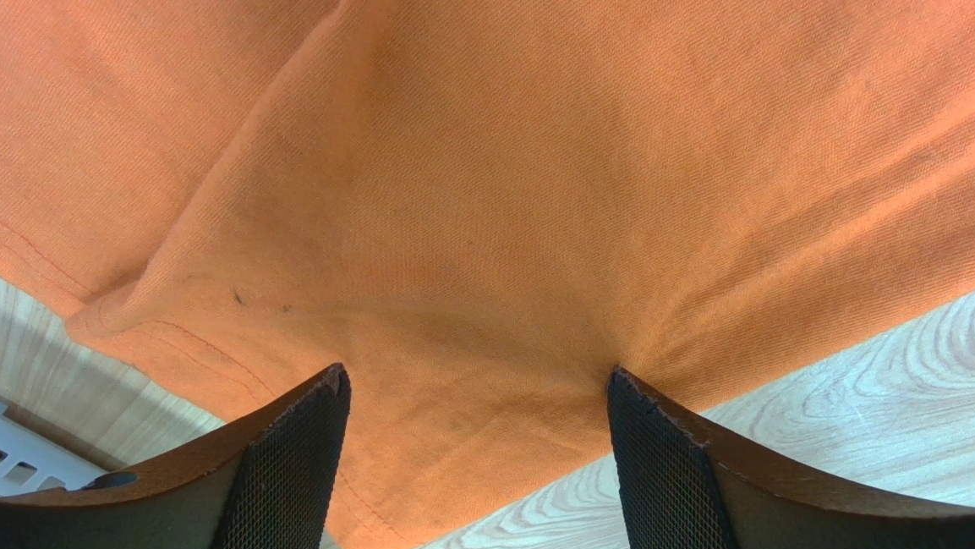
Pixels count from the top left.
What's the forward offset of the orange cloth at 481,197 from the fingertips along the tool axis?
Approx. 0.5 inches.
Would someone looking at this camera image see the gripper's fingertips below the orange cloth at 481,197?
Yes.
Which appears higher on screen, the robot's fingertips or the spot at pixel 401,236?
The spot at pixel 401,236.
